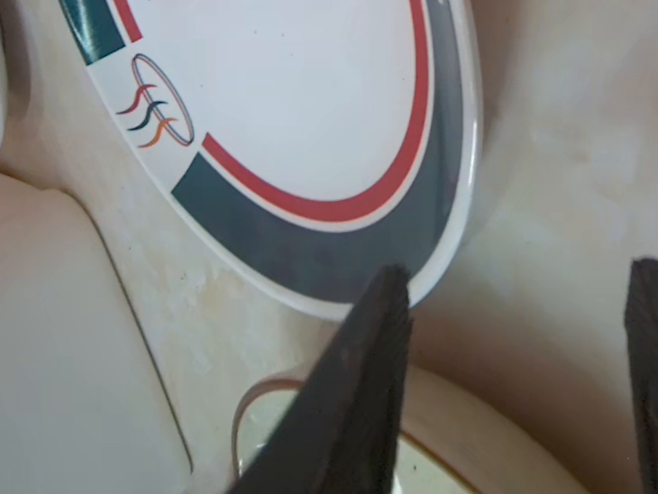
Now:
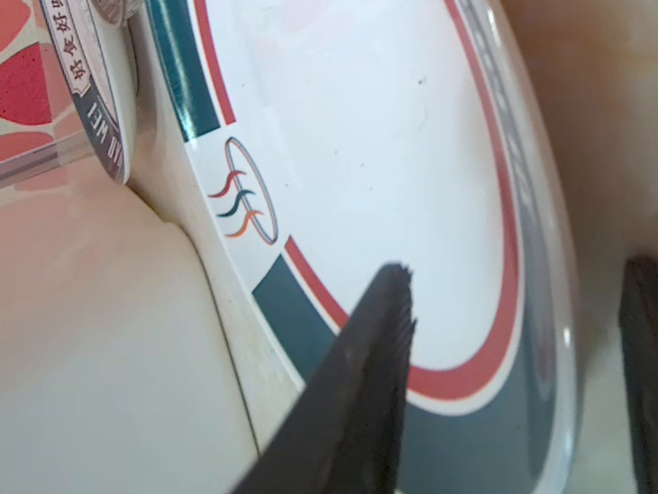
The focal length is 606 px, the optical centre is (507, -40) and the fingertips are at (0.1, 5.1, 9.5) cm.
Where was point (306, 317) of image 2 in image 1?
[229, 200]
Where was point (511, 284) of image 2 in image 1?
[423, 83]
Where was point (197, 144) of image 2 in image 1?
[101, 66]
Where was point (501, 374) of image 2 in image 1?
[412, 173]
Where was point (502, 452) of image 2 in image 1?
[410, 229]
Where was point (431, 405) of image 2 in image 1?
[345, 226]
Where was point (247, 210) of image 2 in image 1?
[159, 119]
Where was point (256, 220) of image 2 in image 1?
[170, 127]
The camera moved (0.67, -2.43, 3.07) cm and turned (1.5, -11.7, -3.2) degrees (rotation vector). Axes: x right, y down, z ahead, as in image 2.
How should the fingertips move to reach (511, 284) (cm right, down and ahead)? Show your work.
Same point in image 1: (423, 83)
Lens distortion: small
Without the rotation = (423, 83) rotated by (-1.5, 11.7, 3.2) degrees = (540, 97)
Shift in y = 97 - 284 = -187 px
Pixels from centre = 97 - (-40) = 137 px
Depth = (focal length * move down - pixels from centre * move ahead) / shift = (606 * (-2.43) - 137 * 3.07) / (-187) = (-1472.58 - 420.59) / (-187) = -1893.17 / (-187) = 10.1 cm
Right of the camera ~ 0.1 cm
Down from the camera ~ 5.1 cm
From the fingertips = (right, down, depth) - fingertips = (0.1, 5.1, 10.1) - (0.1, 5.1, 9.5) = (0.0, 0.0, 0.6) cm
Between the fingers? maybe
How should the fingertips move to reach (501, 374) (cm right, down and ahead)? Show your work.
Same point in image 1: (412, 173)
Lens distortion: small
Without the rotation = (412, 173) rotated by (-1.5, 11.7, 3.2) degrees = (524, 186)
Shift in y = 186 - 374 = -188 px
Pixels from centre = 186 - (-40) = 226 px
Depth = (focal length * move down - pixels from centre * move ahead) / shift = (606 * (-2.43) - 226 * 3.07) / (-188) = (-1472.58 - 693.82) / (-188) = -2166.4 / (-188) = 11.5 cm
Right of the camera ~ -0.1 cm
Down from the camera ~ 7.4 cm
From the fingertips = (right, down, depth) - fingertips = (-0.1, 7.4, 11.5) - (0.1, 5.1, 9.5) = (-0.2, 2.3, 2.0) cm
Between the fingers? no
